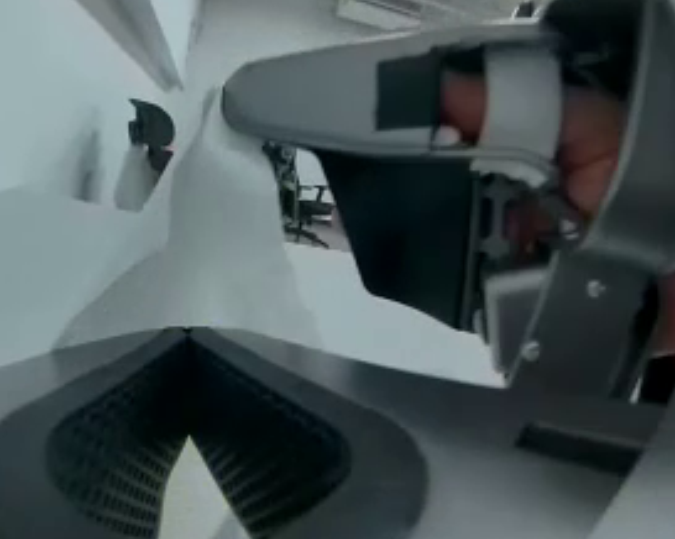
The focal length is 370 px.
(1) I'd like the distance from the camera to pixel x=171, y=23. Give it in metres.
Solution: Approx. 1.75 metres
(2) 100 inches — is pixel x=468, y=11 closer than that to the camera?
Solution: No
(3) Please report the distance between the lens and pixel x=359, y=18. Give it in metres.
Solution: Approx. 4.29 metres
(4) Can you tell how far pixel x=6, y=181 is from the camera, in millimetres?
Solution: Approx. 647 millimetres
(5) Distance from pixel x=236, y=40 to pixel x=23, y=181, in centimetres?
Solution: Approx. 432 centimetres
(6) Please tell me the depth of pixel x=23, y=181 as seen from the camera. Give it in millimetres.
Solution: Approx. 738 millimetres
